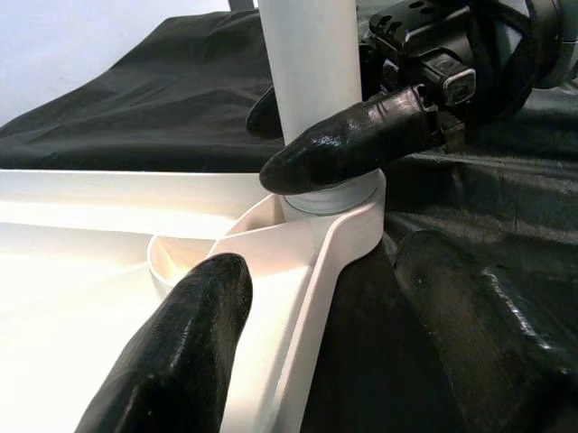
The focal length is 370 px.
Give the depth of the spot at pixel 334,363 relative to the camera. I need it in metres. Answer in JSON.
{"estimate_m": 0.153}
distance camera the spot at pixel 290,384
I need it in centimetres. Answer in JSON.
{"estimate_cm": 11.6}
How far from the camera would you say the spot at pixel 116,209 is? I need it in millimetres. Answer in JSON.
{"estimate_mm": 249}
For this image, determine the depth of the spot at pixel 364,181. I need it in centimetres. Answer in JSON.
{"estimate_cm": 17.6}
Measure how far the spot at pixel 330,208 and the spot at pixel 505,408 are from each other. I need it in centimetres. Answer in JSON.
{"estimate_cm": 12.5}
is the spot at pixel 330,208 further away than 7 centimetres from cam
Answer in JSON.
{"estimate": true}
